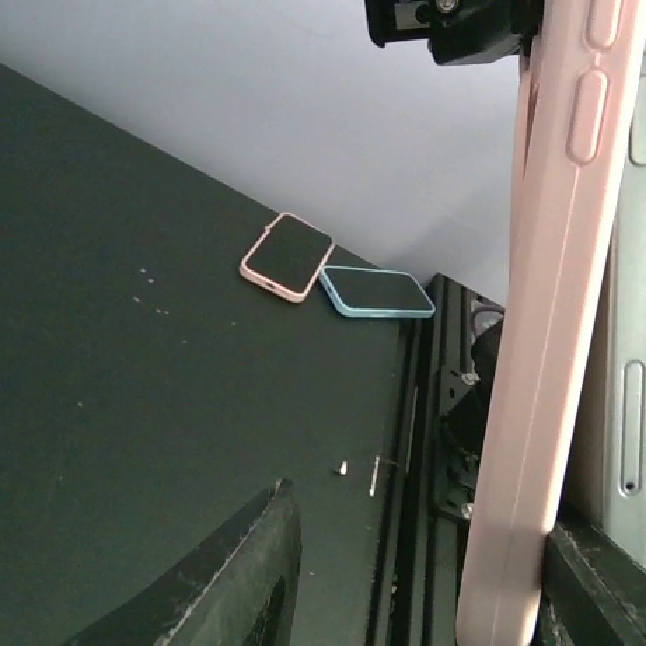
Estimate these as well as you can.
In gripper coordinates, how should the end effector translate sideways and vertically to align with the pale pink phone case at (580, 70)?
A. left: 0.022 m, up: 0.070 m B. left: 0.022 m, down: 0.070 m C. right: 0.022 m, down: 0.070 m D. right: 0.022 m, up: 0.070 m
D. right: 0.022 m, up: 0.070 m
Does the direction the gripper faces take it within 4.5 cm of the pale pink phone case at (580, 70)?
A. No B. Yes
A. No
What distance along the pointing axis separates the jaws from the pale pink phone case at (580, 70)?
0.006 m
